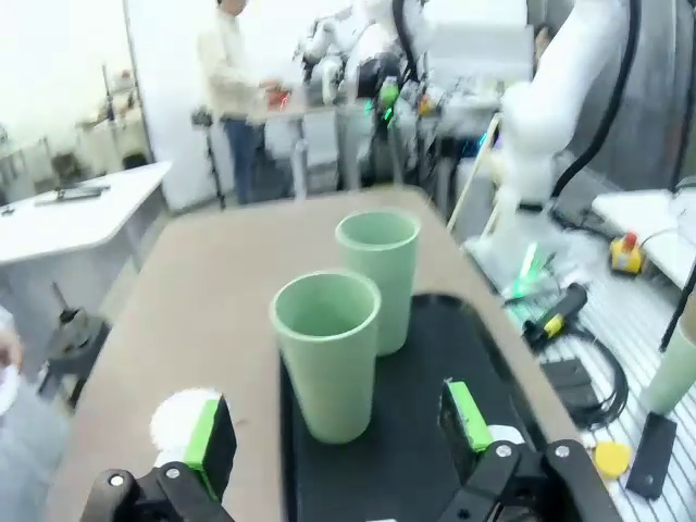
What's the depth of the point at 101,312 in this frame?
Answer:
2.16 metres
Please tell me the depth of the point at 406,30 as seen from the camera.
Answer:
0.57 metres
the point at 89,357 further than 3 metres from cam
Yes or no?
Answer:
no
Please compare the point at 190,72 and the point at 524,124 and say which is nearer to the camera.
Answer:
the point at 524,124
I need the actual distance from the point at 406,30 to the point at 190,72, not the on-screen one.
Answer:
2.81 metres
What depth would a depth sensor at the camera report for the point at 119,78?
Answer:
3.59 metres
